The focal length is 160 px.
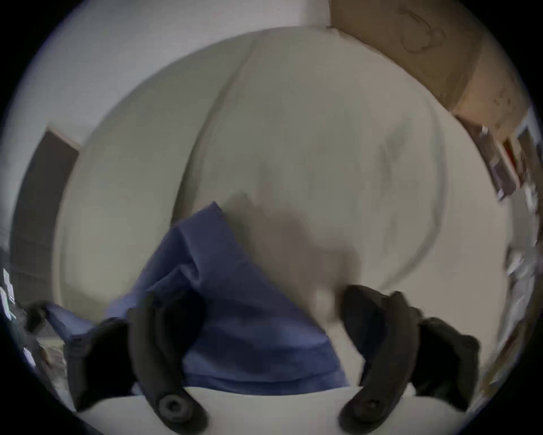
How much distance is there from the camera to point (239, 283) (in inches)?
2.82

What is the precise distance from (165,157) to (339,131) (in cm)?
17.0

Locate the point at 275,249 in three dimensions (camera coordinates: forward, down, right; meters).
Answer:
(0.098, 0.020, 0.002)

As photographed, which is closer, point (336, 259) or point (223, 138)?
point (336, 259)

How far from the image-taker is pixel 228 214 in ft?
0.357

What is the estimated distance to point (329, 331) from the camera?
0.080m

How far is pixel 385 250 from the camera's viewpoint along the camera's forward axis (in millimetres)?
87

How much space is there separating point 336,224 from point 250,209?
2.24 inches

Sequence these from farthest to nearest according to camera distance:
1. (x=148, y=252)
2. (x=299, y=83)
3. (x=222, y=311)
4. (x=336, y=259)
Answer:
1. (x=299, y=83)
2. (x=148, y=252)
3. (x=336, y=259)
4. (x=222, y=311)

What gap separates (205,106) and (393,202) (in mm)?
215

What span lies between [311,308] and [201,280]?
6.5cm

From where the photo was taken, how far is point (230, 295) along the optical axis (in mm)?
71

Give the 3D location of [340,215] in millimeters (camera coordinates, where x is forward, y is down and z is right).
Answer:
(97, -1, 44)

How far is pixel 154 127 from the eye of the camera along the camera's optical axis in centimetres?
16.5

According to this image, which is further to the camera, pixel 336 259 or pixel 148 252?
pixel 148 252

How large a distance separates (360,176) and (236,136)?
4.19 inches

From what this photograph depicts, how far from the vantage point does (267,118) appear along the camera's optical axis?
128 mm

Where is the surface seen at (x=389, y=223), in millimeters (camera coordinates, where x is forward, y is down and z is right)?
(90, 4, 80)

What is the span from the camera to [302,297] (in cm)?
8.8

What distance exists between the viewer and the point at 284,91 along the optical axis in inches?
5.38

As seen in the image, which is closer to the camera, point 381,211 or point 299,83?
point 381,211

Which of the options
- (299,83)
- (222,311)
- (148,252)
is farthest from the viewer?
(299,83)
